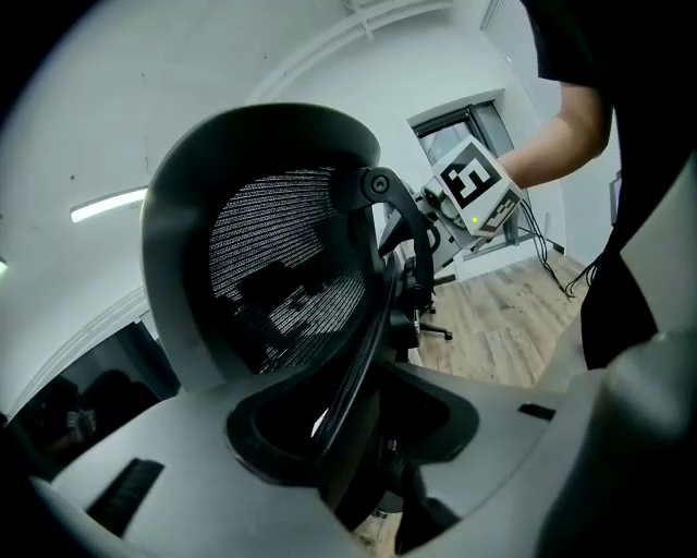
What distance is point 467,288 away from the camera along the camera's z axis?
1.621 meters

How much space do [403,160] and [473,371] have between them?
199.6cm

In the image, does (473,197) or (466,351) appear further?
(466,351)

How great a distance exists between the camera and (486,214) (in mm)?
129

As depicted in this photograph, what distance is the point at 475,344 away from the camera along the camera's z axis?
102.5 centimetres

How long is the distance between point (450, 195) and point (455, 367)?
1274mm

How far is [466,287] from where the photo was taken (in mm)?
1648

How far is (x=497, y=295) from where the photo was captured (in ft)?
4.148

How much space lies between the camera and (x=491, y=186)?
118 millimetres

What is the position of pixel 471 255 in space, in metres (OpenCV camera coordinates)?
(1.429, -0.282, 1.656)

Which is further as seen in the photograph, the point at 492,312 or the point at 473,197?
the point at 492,312

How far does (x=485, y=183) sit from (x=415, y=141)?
1.901m

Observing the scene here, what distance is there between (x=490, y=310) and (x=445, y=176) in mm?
1605

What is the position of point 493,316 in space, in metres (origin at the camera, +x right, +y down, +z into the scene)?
(1.235, 0.316, 1.115)

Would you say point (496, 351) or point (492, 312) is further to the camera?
point (492, 312)

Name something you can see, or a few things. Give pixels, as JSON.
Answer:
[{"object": "black frame strut", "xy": [365, 350]}]

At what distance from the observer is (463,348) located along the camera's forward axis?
1068 mm

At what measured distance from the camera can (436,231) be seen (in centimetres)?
20.0
